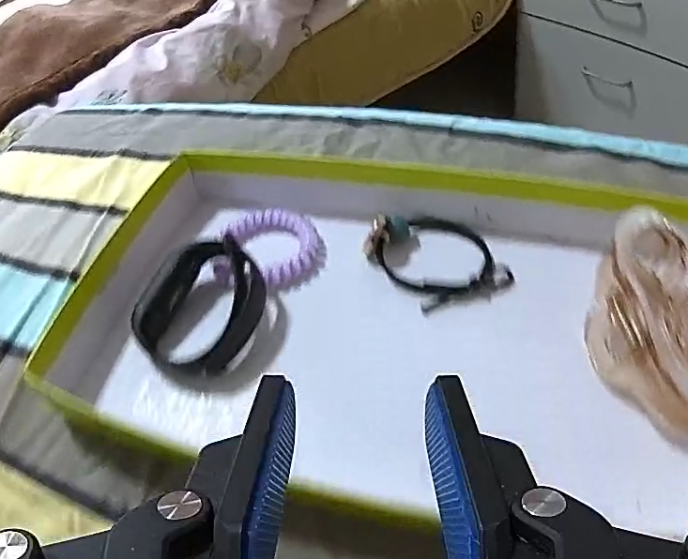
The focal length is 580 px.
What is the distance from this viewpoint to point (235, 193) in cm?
30.6

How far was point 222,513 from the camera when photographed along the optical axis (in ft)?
0.26

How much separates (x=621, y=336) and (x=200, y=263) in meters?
0.19

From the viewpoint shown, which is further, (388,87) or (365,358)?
(388,87)

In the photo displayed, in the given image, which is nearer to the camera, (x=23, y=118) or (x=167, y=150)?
(x=167, y=150)

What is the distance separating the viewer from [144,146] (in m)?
0.37

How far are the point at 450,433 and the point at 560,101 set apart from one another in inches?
41.87

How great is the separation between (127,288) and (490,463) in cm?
22.3

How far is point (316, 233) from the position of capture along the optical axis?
28.1cm

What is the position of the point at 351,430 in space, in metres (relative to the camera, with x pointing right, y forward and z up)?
(0.003, 0.215, -0.058)

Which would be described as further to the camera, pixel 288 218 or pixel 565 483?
pixel 288 218

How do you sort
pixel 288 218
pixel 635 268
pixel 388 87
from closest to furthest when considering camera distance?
pixel 635 268
pixel 288 218
pixel 388 87

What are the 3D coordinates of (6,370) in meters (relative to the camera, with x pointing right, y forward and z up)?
(-0.171, 0.254, -0.048)

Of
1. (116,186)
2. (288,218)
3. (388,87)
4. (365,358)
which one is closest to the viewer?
(365,358)

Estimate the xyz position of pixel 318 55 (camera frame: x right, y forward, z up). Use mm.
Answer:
(-36, 768, 313)

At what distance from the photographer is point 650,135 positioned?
0.91 metres

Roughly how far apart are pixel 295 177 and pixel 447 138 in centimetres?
9.9

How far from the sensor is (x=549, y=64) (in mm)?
979

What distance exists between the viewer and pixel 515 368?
8.80 inches

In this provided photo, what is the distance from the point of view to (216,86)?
2.043 ft

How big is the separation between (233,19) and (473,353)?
1.813 feet

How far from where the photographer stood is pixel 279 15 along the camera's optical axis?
26.10 inches

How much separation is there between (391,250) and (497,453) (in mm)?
183
